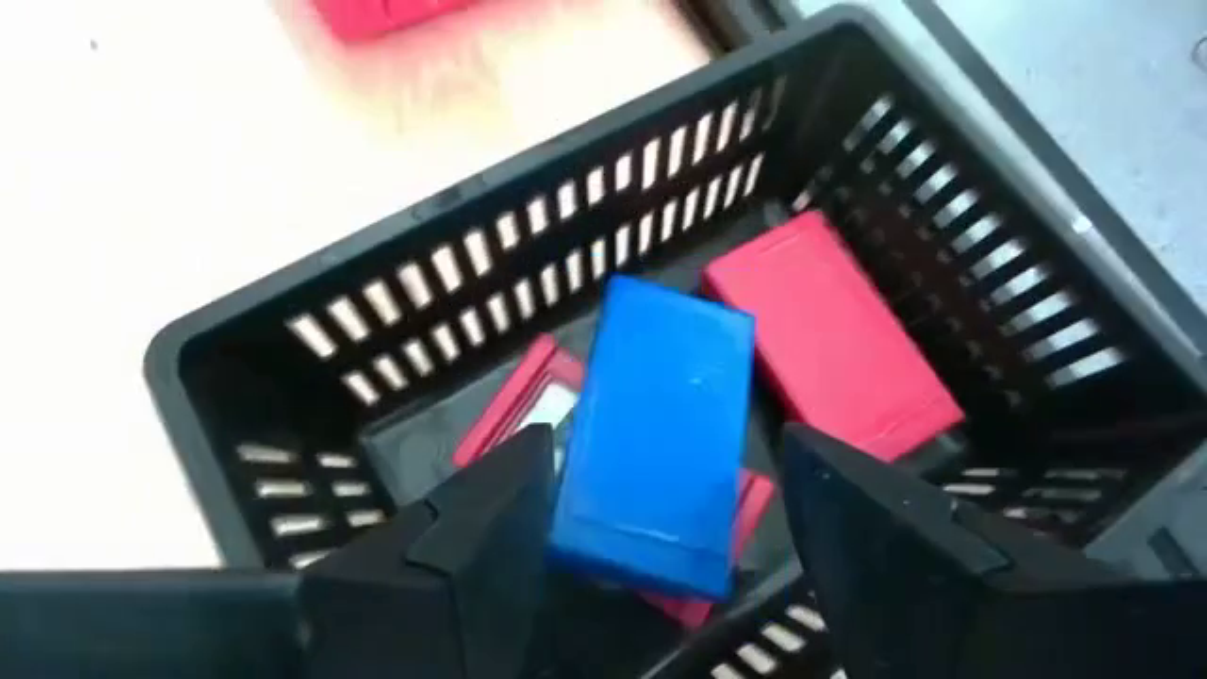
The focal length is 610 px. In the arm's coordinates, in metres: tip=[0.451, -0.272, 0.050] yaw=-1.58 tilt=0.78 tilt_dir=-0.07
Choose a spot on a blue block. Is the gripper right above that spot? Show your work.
Blue block: pixel (651, 434)
Spot straight below the gripper: (664, 449)
Offset right in the image ≈ -0.002 m
Offset up in the image ≈ 0.003 m
Image right, in the arm's axes = (cos(yaw), sin(yaw)) = (cos(-1.58), sin(-1.58)) = (-0.009, -1.000)
Image up, in the arm's axes = (-sin(yaw), cos(yaw)) = (1.000, -0.009)
Move = offset right * image right + offset up * image up = -0.002 * (-0.009, -1.000) + 0.003 * (1.000, -0.009) = (0.003, 0.002) m
Goal = tip + move = (0.451, -0.272) + (0.003, 0.002) = (0.454, -0.270) m
Distance to move = sqrt(0.003^2 + 0.002^2) = 0.004 m
Lined up (within 0.02 m)? 0.004 < 0.02, so yes
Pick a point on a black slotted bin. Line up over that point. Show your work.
Black slotted bin: pixel (283, 359)
Spot straight below the gripper: (664, 449)
Offset right in the image ≈ -0.066 m
Offset up in the image ≈ 0.013 m
Image right, in the arm's axes = (cos(yaw), sin(yaw)) = (cos(-1.58), sin(-1.58)) = (-0.009, -1.000)
Image up, in the arm's axes = (-sin(yaw), cos(yaw)) = (1.000, -0.009)
Move = offset right * image right + offset up * image up = -0.066 * (-0.009, -1.000) + 0.013 * (1.000, -0.009) = (0.014, 0.066) m
Goal = tip + move = (0.451, -0.272) + (0.014, 0.066) = (0.465, -0.206) m
Distance to move = sqrt(0.014^2 + 0.066^2) = 0.067 m
Lined up already (within 0.02 m)? 0.067 >= 0.02, so no
